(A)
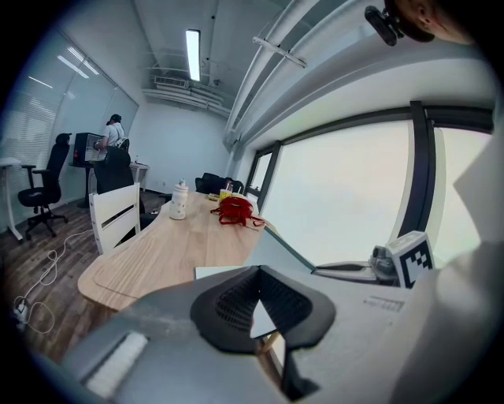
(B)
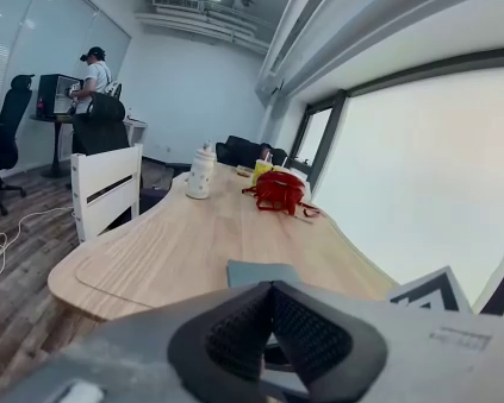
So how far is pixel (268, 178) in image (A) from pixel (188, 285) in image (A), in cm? Roughly 176.2cm in a straight line.
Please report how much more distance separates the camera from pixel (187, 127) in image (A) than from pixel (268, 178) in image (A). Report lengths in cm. Around 91.9cm deeper.
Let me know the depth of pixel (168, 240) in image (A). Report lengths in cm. Around 34.8cm.
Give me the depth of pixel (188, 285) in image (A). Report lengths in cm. I'd estimate 6.5cm.
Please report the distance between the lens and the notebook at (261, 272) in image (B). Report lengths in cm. 33.5cm or so.
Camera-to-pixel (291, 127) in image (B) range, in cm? It's about 239.7cm away.
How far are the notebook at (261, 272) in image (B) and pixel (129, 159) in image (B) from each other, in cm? Just about 58.0cm.
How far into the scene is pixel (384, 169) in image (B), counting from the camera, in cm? The camera is 94.1cm from pixel (384, 169) in image (B).
